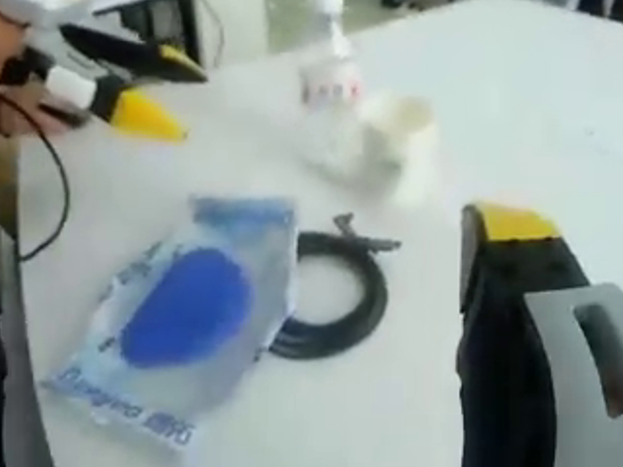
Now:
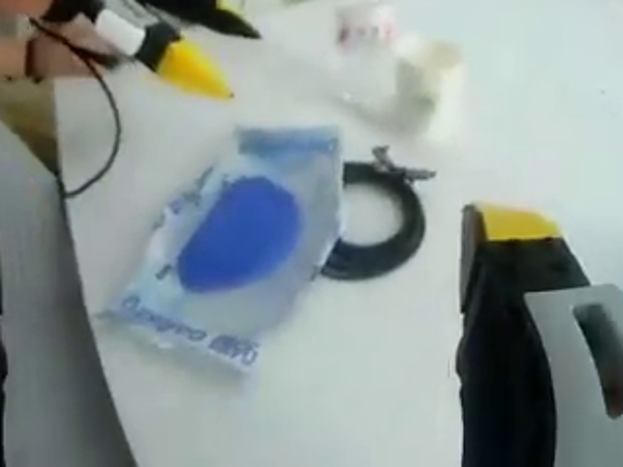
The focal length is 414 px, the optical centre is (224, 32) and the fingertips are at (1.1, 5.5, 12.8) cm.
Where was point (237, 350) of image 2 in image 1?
[173, 429]
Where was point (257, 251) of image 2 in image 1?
[203, 328]
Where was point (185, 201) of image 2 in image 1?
[134, 271]
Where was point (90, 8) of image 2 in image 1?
[40, 67]
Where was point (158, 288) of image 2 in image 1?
[99, 361]
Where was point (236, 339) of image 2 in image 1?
[173, 418]
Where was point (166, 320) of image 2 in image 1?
[103, 394]
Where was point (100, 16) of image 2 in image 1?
[50, 74]
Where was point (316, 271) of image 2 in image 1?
[261, 351]
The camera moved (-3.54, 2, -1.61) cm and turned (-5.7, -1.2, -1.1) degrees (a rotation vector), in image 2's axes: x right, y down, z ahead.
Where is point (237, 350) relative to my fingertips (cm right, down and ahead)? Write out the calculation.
In image 1: (173, 429)
Lens distortion: too large to triangulate
Depth ≈ 17.2 cm
Right of the camera ≈ 0.7 cm
Down from the camera ≈ 16.9 cm
From the fingertips = (right, down, depth) − fingertips = (0.7, 16.9, 17.2) − (1.1, 5.5, 12.8) = (-0.4, 11.4, 4.4) cm
Would closing now pinch that exact spot? no
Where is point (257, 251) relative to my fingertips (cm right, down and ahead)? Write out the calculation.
In image 1: (203, 328)
Lens distortion: too large to triangulate
Depth ≈ 24.4 cm
Right of the camera ≈ 2.2 cm
Down from the camera ≈ 14.4 cm
From the fingertips = (right, down, depth) − fingertips = (2.2, 14.4, 24.4) − (1.1, 5.5, 12.8) = (1.1, 8.9, 11.6) cm
Would closing now pinch that exact spot? no
